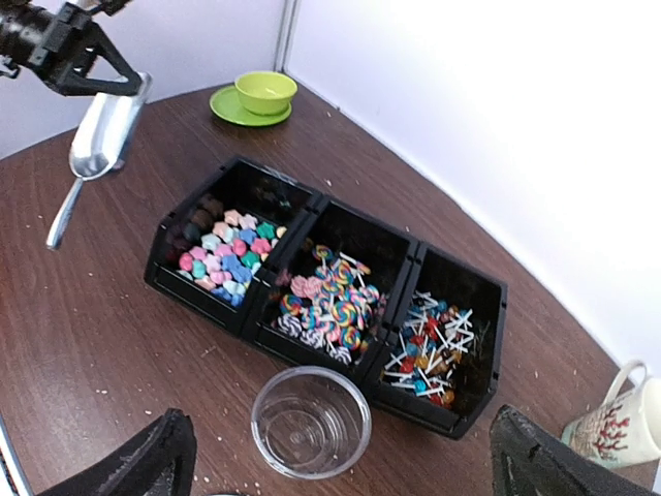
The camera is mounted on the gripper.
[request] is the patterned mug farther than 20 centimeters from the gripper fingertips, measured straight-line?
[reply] Yes
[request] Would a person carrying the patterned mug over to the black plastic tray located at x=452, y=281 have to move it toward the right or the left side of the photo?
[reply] Left
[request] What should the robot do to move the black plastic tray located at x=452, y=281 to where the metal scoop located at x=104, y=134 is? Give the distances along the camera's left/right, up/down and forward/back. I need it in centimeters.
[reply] 34.6 centimeters left / 14.2 centimeters up / 13.5 centimeters back
